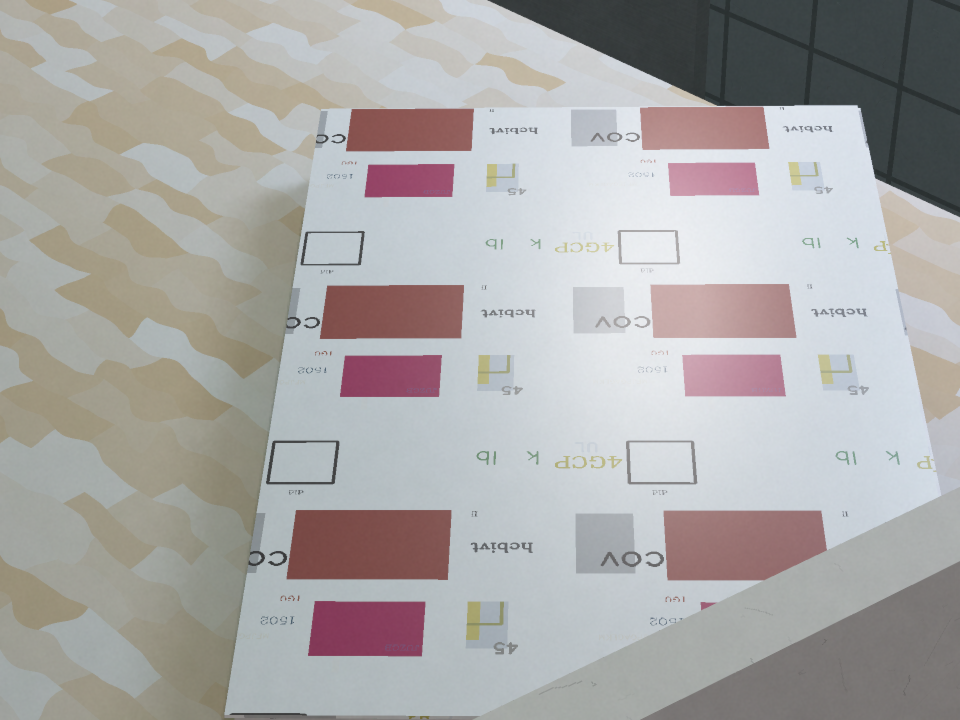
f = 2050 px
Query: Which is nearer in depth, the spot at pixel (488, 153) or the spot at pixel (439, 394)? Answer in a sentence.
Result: Of the spot at pixel (488, 153) and the spot at pixel (439, 394), the one in front from the camera's view is the spot at pixel (439, 394).
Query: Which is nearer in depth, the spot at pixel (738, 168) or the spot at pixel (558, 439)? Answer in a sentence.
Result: Of the spot at pixel (738, 168) and the spot at pixel (558, 439), the one in front from the camera's view is the spot at pixel (558, 439).
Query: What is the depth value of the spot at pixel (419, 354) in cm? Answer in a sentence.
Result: In camera coordinates, the spot at pixel (419, 354) has a depth of 52cm.
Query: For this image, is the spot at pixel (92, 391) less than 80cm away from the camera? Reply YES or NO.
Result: YES.
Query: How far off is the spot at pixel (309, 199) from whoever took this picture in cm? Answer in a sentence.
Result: The depth of the spot at pixel (309, 199) is 57cm.
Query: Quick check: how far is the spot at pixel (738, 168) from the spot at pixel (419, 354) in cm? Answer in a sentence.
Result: The spot at pixel (738, 168) and the spot at pixel (419, 354) sit about 12cm from each other.
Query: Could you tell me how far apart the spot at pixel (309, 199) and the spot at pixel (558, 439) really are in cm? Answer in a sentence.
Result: A straight line from the spot at pixel (309, 199) to the spot at pixel (558, 439) would be 12cm long.
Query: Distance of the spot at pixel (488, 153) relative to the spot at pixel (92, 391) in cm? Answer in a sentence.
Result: In the real scene, the spot at pixel (92, 391) and the spot at pixel (488, 153) are separated by 13cm, point to point.
